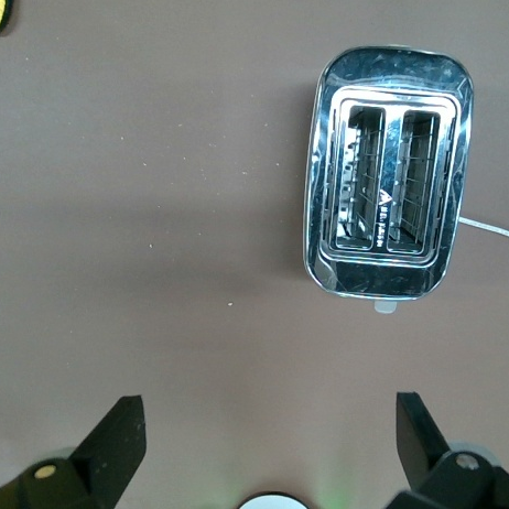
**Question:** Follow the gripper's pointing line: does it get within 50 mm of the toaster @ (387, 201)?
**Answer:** no

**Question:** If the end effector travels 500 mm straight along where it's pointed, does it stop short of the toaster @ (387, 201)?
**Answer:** no

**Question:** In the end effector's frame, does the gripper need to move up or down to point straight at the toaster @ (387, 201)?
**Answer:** up

